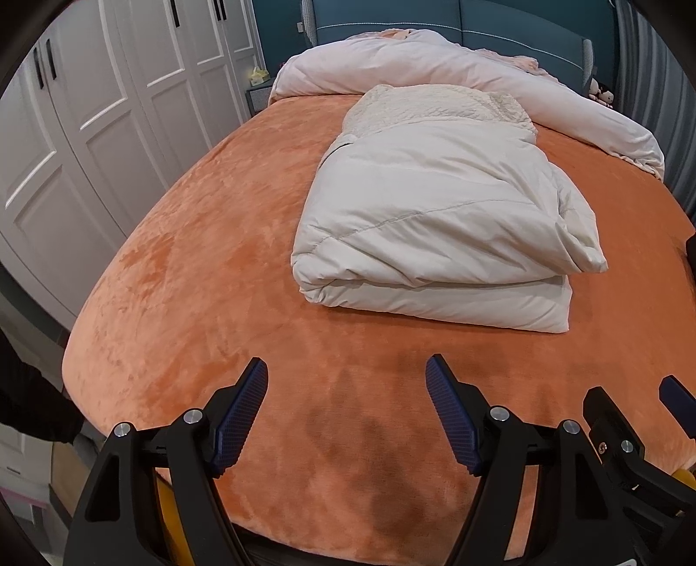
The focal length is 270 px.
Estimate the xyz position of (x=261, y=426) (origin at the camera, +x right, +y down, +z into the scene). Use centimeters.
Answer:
(-7.2, 10.9, 19.0)

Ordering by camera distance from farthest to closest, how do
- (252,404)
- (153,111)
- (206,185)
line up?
(153,111) > (206,185) > (252,404)

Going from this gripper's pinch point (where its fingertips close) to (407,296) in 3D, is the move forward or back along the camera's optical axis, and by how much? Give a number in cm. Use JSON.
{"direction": "forward", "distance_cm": 7.3}

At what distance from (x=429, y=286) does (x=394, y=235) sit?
1.96 inches

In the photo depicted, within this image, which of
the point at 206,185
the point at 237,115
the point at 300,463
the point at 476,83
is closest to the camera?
the point at 300,463

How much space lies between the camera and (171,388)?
0.21 m

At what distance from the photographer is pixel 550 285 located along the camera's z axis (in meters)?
0.19

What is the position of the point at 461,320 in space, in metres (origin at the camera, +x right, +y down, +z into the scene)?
(0.094, 0.024, 0.213)

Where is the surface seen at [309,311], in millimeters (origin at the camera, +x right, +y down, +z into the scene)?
(-39, 19, 254)

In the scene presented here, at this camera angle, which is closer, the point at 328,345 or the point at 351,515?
the point at 351,515

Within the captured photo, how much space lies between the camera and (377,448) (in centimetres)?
17.4

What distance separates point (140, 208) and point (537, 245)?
1285mm

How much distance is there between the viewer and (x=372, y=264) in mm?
187

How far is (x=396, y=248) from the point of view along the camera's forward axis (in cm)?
18.1

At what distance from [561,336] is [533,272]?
0.10 meters

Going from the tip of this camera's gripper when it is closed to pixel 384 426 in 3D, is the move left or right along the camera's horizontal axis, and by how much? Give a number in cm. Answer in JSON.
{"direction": "right", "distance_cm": 2.6}

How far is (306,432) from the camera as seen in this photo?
0.611ft

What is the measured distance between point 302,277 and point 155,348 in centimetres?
19.6

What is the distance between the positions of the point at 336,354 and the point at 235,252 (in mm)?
191

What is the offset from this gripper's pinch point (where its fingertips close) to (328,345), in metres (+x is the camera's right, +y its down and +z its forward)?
(-0.018, 0.011, 0.100)

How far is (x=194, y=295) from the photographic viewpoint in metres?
0.28

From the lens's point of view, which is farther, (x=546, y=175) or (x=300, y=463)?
(x=546, y=175)

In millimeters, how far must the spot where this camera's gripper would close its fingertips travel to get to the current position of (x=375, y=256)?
83

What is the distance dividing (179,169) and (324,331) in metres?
1.29

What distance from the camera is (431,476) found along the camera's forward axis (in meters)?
0.16

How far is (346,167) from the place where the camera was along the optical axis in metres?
0.21

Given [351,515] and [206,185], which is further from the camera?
[206,185]
